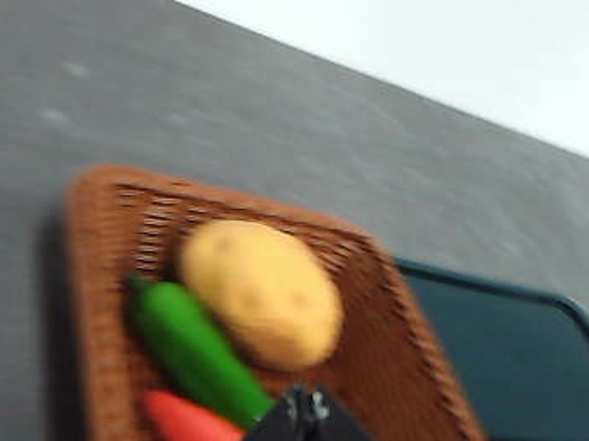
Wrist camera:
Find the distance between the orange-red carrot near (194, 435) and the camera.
33.1 centimeters.

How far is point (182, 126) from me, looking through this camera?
59.4 centimeters.

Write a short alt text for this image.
Blurry close-up of vegetable-like items in a brown basket on a grey surface.

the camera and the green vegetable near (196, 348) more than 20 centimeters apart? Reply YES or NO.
YES.

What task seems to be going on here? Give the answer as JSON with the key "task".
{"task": "picking up or placing vegetable-like items in a basket with a gripper"}

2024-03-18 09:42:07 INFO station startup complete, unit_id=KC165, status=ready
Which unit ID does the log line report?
KC165

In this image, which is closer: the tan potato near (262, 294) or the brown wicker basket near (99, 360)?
The brown wicker basket.

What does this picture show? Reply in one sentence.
A brown woven basket holding a yellowish potato-like item, a long green vegetable and a red-orange item sits on a grey surface beside a dark teal tray or container.

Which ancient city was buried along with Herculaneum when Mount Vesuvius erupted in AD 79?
Pompeii was buried by the eruption of Mount Vesuvius in AD 79.

